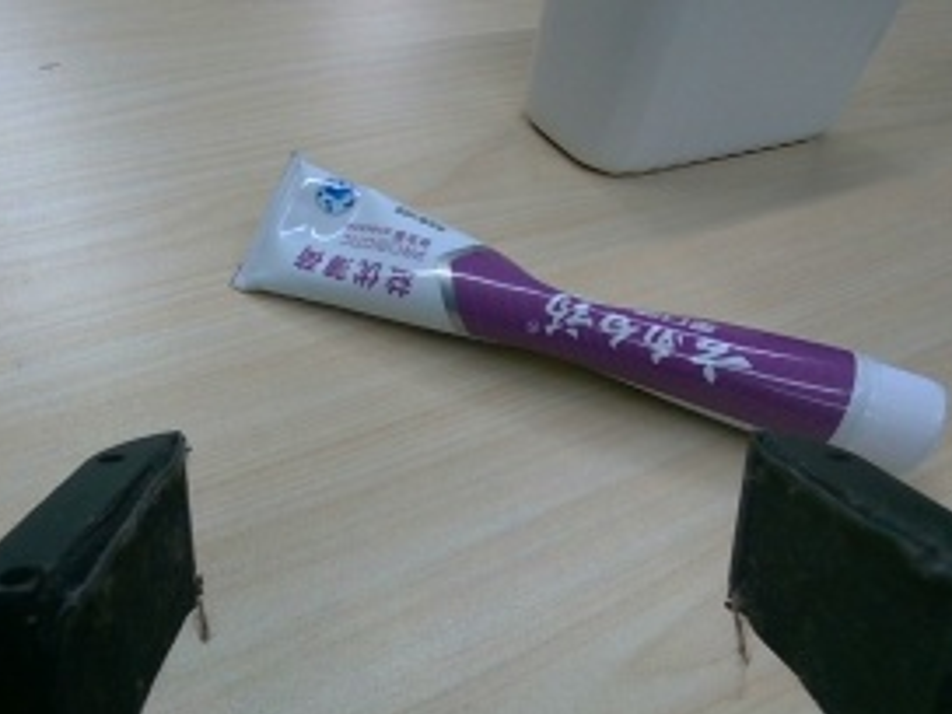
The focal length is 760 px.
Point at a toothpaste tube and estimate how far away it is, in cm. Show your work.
Location: (351, 253)
Edges: (265, 221), (943, 409)
Size in pixels = √((943 − 265)² + (409 − 221)²) = 704 px
Physical size ≈ 19.0 cm
Depth = focal length × physical size / size in pixels = 760 × 19.0 / 704 = 20.5 cm
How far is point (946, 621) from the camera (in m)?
0.067
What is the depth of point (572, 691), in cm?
15.6
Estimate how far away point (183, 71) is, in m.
0.346
